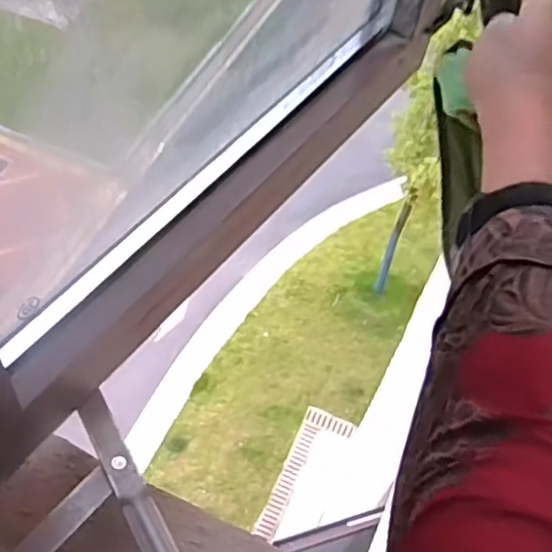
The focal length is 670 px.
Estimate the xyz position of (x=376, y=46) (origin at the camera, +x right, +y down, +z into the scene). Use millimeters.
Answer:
(72, -167, 557)

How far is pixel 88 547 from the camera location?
0.335 m

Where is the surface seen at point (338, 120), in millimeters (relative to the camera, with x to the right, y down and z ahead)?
(43, -110, 533)

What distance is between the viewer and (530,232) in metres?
0.370

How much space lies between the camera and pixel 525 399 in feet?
1.013

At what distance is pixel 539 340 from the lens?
12.78 inches

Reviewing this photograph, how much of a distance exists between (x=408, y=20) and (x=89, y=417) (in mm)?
384

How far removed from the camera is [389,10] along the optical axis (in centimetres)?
55.8

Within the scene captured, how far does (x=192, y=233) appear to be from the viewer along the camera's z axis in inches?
16.25

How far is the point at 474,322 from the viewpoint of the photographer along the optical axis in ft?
1.151

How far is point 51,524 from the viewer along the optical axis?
33.2 cm

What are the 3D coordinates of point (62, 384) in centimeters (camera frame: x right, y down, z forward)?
(-11.5, 5.8, 34.6)

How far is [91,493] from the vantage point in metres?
0.343
